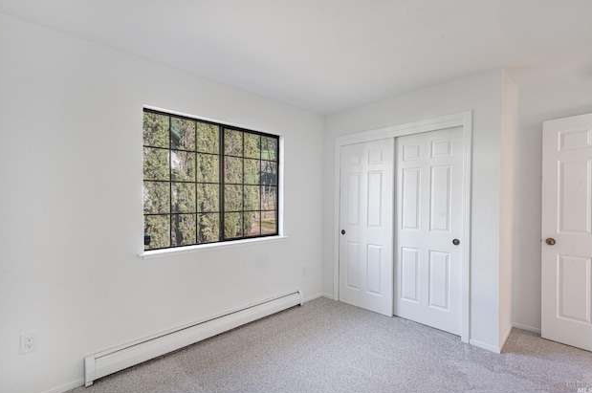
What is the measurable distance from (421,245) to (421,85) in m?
1.69

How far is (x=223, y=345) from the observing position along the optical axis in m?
2.64

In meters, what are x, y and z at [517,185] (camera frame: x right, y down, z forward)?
(2.36, -0.12, 3.07)

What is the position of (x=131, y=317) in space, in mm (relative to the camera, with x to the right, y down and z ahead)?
(-1335, 985, 2318)

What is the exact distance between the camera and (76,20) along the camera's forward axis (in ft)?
6.14

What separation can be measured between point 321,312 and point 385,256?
102 cm

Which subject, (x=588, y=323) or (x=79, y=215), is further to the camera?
(x=588, y=323)

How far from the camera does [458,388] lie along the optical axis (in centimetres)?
206

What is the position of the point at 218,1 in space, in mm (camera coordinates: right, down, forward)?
(-464, -1166, 1707)

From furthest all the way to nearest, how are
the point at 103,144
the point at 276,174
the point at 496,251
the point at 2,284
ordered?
the point at 276,174 → the point at 496,251 → the point at 103,144 → the point at 2,284

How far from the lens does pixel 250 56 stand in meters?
2.38

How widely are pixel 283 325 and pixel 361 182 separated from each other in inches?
75.9

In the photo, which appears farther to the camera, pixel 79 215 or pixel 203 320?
pixel 203 320

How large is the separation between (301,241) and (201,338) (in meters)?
1.64

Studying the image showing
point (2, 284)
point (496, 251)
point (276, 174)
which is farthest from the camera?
point (276, 174)

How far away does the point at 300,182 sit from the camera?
3750 millimetres

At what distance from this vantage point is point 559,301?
275cm

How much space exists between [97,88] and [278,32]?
1429 millimetres

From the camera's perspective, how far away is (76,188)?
207 centimetres

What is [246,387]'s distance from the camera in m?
2.05

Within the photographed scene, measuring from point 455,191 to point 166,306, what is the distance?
2940 millimetres

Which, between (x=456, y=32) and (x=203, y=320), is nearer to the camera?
(x=456, y=32)

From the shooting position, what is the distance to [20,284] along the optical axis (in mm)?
1858
